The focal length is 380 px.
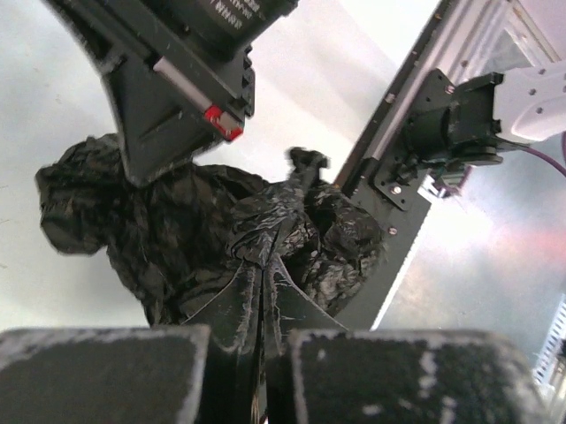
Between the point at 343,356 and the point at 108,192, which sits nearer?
the point at 343,356

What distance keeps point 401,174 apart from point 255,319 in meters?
0.449

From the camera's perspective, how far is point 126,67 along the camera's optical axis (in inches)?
7.09

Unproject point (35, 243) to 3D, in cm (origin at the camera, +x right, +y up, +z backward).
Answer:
(-22.4, -2.8, -33.1)

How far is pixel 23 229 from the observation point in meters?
0.327

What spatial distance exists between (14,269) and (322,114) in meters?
0.360

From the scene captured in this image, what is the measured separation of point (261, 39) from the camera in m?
0.427

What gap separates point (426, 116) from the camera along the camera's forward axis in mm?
481

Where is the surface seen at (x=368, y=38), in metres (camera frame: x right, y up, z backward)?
(0.109, 0.224, -0.493)

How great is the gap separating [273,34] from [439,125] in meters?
0.221

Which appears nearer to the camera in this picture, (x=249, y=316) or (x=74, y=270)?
(x=249, y=316)

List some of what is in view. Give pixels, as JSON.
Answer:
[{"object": "bag", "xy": [191, 235]}]

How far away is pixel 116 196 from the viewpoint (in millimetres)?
243

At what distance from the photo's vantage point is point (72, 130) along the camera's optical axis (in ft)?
1.128

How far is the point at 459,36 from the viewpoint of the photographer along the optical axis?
0.560m

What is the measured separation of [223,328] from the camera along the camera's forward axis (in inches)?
2.98

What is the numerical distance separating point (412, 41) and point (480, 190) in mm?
239
